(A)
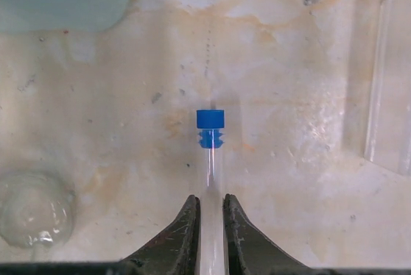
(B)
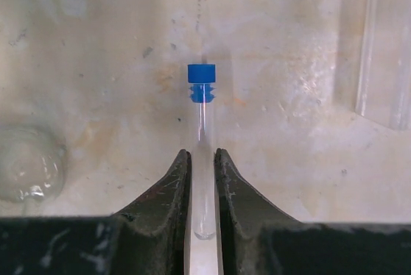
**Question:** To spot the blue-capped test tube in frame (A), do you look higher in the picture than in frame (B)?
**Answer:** no

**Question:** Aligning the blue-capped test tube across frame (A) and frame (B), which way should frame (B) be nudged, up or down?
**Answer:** down

